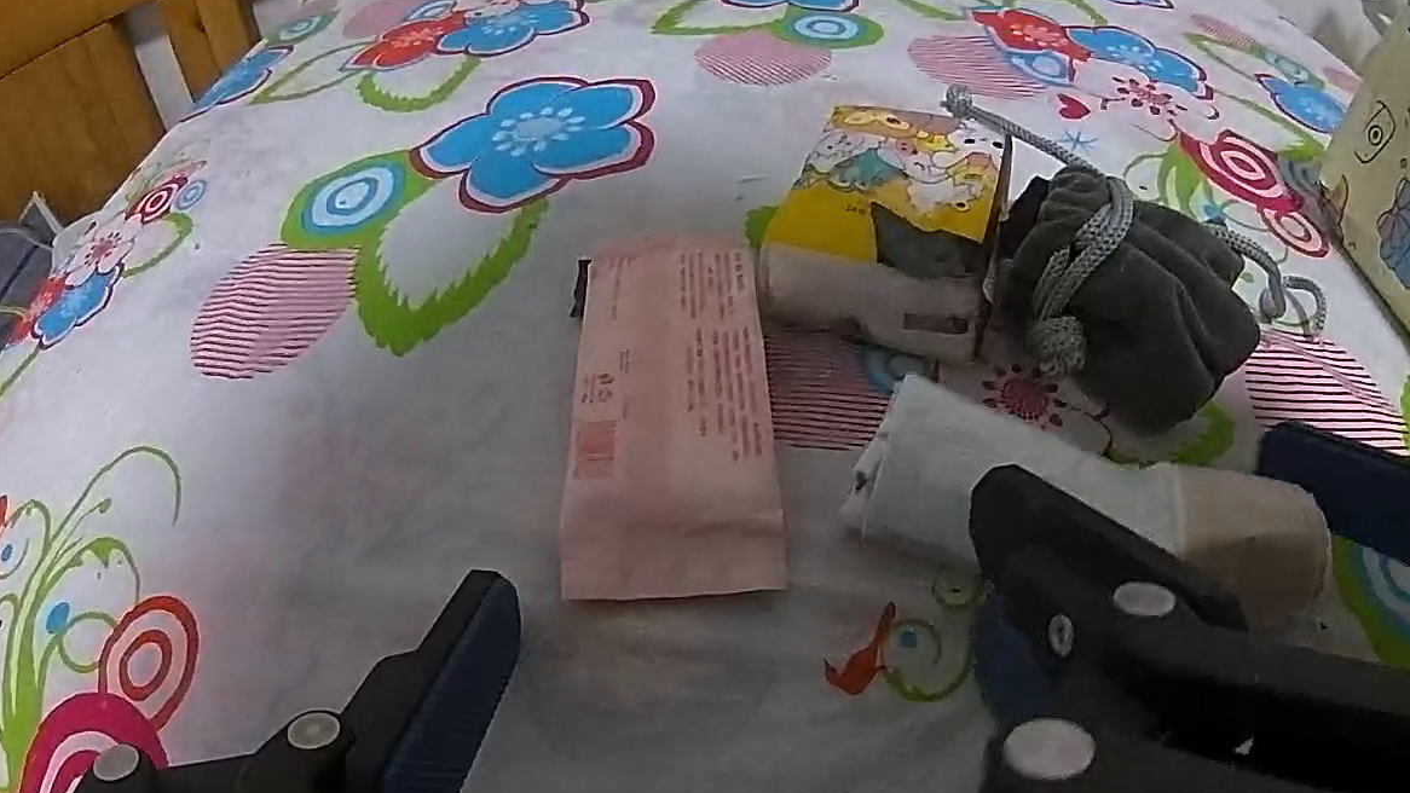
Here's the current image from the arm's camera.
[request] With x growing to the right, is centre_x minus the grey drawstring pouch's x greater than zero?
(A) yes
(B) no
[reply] (B) no
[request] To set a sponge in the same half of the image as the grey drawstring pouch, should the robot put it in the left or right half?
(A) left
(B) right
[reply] (B) right
